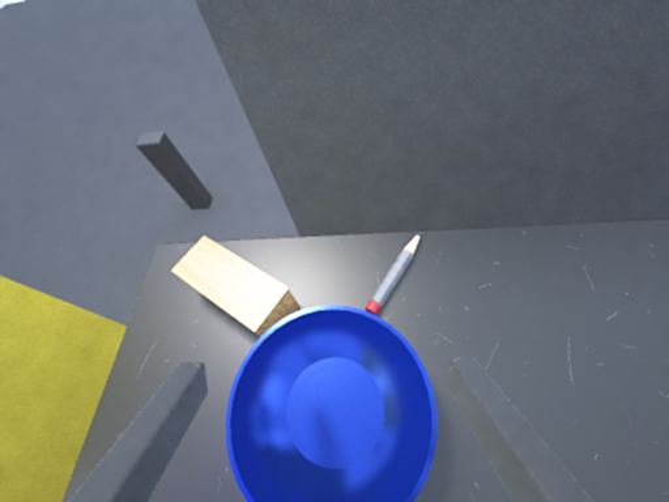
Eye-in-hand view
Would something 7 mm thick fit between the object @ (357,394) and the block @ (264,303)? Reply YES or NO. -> NO
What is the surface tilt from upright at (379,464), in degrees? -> ~51 deg
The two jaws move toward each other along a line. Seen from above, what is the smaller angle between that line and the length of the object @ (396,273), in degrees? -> ~54 deg
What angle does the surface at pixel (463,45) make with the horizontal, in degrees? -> ~90 deg
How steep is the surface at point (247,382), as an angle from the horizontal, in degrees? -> ~63 deg
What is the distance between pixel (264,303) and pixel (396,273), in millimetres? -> ~111 mm
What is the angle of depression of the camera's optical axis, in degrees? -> ~59 deg
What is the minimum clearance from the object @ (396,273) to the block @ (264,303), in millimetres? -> ~56 mm
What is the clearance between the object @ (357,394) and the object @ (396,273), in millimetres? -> ~21 mm
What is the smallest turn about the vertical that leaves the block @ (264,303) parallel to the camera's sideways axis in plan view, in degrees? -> ~34 deg
